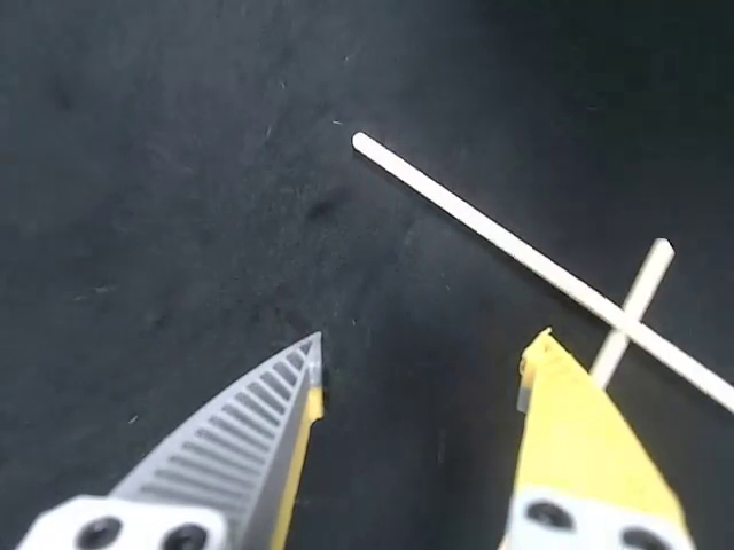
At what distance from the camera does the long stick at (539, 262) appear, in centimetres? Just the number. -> 18.4
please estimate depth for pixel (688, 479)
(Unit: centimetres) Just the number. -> 19.6
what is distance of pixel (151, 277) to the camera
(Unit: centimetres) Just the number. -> 16.2
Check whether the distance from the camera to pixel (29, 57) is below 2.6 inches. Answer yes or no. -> No
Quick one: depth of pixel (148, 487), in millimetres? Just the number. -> 82
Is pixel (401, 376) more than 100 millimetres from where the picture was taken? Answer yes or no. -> Yes
